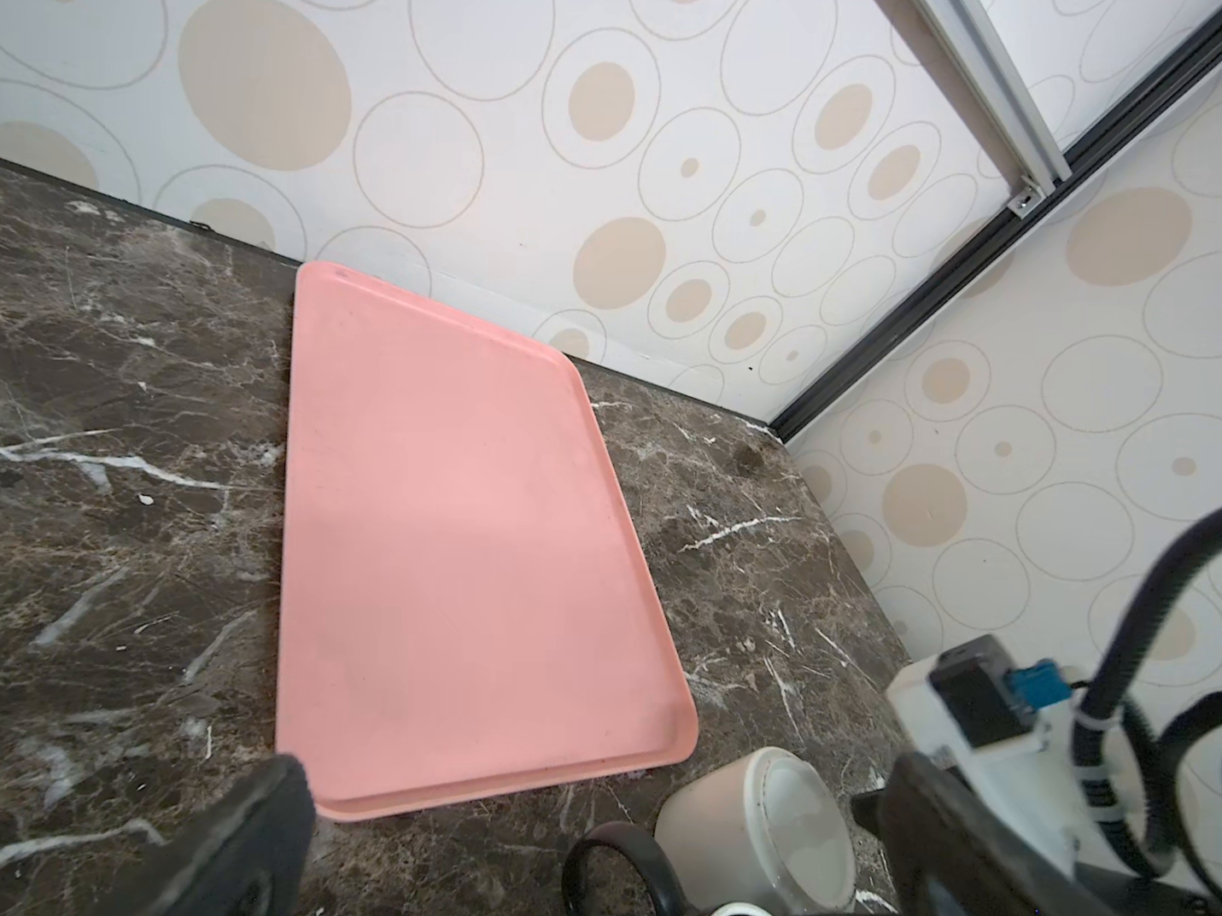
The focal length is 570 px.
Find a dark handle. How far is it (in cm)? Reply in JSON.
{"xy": [659, 881], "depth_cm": 23.7}
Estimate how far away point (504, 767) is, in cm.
30.9
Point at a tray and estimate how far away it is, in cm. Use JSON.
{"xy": [482, 671], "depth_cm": 33.7}
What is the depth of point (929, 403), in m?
0.777
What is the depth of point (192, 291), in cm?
37.6
